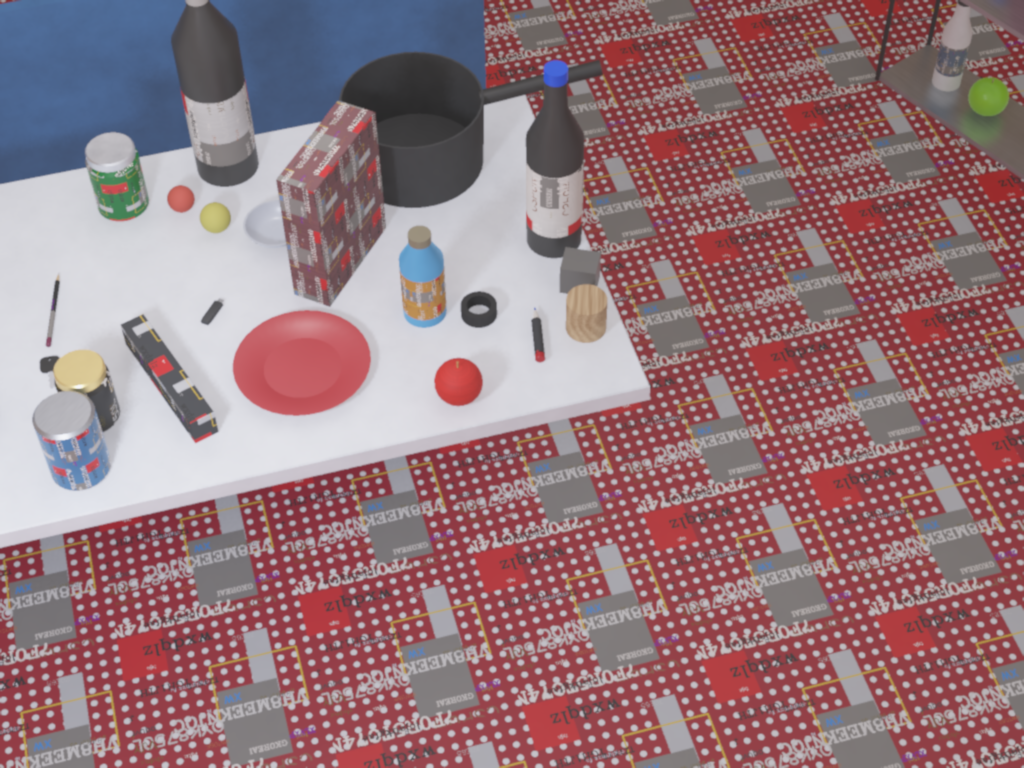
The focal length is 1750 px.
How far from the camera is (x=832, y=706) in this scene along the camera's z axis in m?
2.835

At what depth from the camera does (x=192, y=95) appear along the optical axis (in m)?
2.346

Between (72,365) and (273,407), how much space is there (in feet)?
0.821

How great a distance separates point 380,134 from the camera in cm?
252.9

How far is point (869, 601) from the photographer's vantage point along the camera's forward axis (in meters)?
2.961

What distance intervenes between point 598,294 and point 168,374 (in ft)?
1.825

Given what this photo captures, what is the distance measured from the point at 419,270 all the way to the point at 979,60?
6.777 feet

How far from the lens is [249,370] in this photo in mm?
2240

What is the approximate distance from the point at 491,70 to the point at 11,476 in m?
1.952

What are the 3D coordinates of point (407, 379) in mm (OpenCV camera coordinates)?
(-134, -6, 2242)

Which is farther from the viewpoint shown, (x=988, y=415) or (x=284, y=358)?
(x=988, y=415)

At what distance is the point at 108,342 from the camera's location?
2287 millimetres

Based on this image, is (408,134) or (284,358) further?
(408,134)

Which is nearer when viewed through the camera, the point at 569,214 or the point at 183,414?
the point at 183,414

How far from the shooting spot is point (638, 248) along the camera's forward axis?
349.0 cm

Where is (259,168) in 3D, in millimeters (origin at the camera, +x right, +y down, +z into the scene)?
(-360, -307, 2493)

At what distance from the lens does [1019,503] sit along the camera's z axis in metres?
3.086
